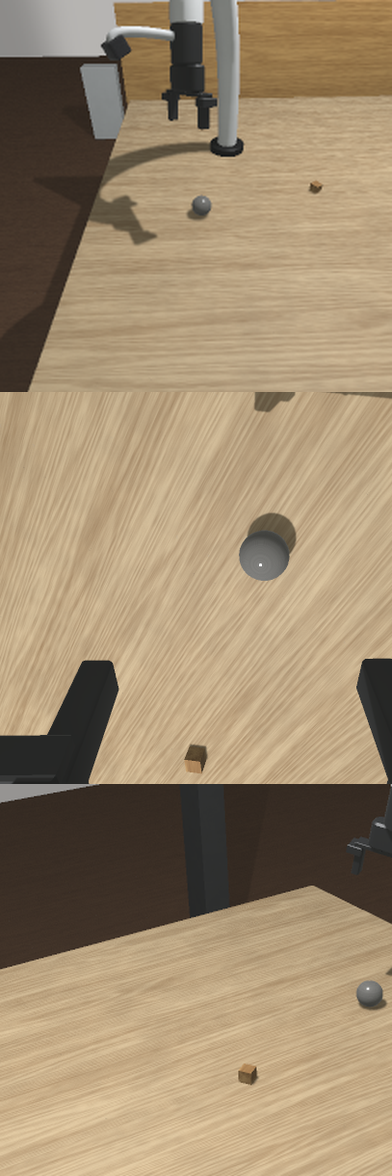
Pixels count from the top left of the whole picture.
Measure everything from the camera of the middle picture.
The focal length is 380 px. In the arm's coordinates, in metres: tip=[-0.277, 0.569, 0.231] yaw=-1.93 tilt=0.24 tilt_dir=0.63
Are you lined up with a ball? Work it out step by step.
Ball: pixel (264, 555)
Where the gripper would land: (284, 524)
Offset right in the picture ≈ -0.011 m
Offset up in the picture ≈ -0.013 m
Picture right, in the arm's axes = (cos(yaw), sin(yaw)) = (cos(-1.93), sin(-1.93)) = (-0.352, -0.936)
Picture up, in the arm's axes = (-sin(yaw), cos(yaw)) = (0.936, -0.352)
Move = offset right * picture right + offset up * picture up = -0.011 * (-0.352, -0.936) + (-0.013) * (0.936, -0.352) = (-0.008, 0.015) m
New position = tip + move = (-0.277, 0.569) + (-0.008, 0.015) = (-0.285, 0.584) m
Length of the move = sqrt((-0.008)^2 + 0.015^2) = 0.017 m
Lined up (within 0.02 m)? 0.017 < 0.02, so yes
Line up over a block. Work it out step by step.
Block: pixel (194, 760)
Where the gripper would land: (284, 524)
Offset right in the picture ≈ -0.083 m
Offset up in the picture ≈ -0.264 m
Picture right, in the arm's axes = (cos(yaw), sin(yaw)) = (cos(-1.93), sin(-1.93)) = (-0.352, -0.936)
Picture up, in the arm's axes = (-sin(yaw), cos(yaw)) = (0.936, -0.352)
Move = offset right * picture right + offset up * picture up = -0.083 * (-0.352, -0.936) + (-0.264) * (0.936, -0.352) = (-0.218, 0.171) m
New position = tip + move = (-0.277, 0.569) + (-0.218, 0.171) = (-0.495, 0.740) m
Length of the move = sqrt((-0.218)^2 + 0.171^2) = 0.277 m
Lined up to begin with (within 0.02 m)? 0.277 >= 0.02, so no
